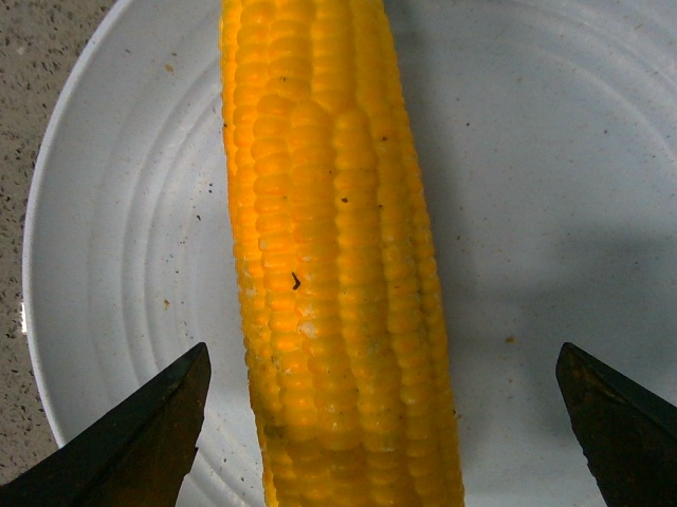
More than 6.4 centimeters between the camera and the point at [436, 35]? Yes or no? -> yes
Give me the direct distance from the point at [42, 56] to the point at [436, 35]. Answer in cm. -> 12 centimeters
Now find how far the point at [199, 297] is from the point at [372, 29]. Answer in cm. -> 9 centimeters
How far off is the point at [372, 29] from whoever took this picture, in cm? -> 8 centimeters
